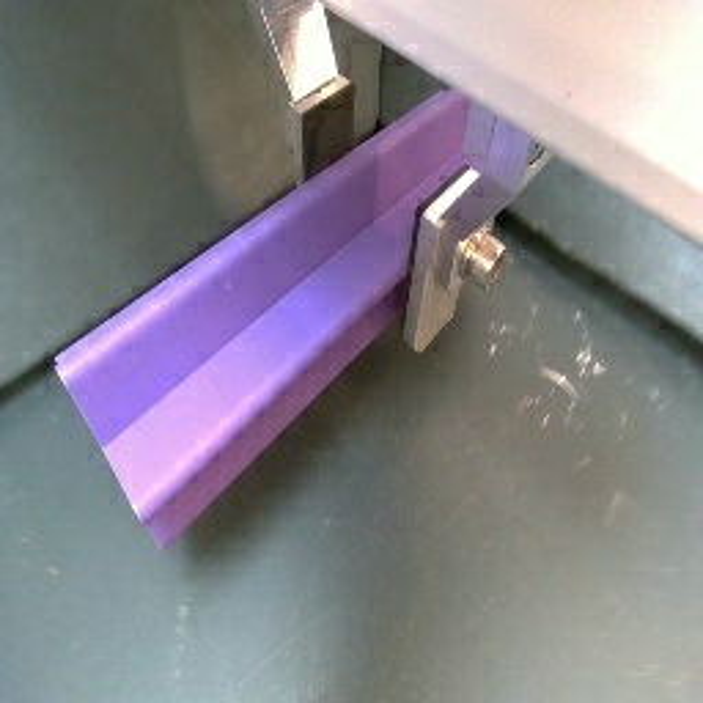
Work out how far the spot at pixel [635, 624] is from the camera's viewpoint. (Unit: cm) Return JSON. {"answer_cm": 11.8}
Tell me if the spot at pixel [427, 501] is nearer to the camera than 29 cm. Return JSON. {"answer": true}
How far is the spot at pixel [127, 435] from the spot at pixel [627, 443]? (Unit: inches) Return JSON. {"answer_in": 6.2}
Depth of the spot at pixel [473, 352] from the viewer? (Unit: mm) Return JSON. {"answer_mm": 164}
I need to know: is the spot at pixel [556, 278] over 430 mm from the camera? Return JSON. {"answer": false}
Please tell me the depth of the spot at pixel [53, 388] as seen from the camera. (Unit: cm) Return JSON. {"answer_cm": 15.4}
